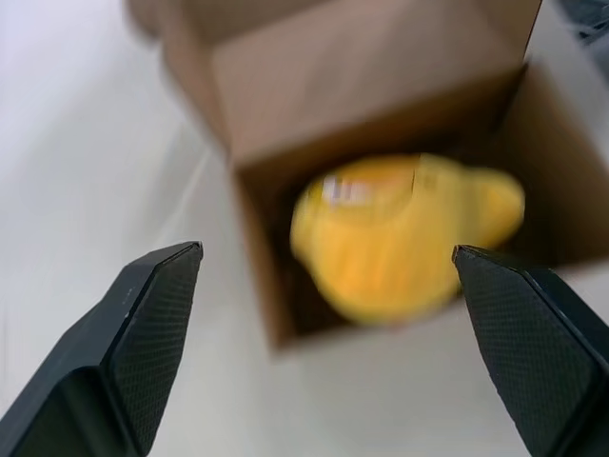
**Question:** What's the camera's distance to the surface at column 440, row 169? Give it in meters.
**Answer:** 0.168 m

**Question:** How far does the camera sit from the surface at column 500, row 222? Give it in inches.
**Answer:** 6.6 in

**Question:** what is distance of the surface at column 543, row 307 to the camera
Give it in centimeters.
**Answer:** 6.7 cm

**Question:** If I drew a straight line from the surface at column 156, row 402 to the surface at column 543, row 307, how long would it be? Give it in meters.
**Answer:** 0.074 m

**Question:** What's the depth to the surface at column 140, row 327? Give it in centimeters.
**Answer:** 6.4 cm

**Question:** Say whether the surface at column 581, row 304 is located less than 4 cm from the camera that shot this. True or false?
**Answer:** false

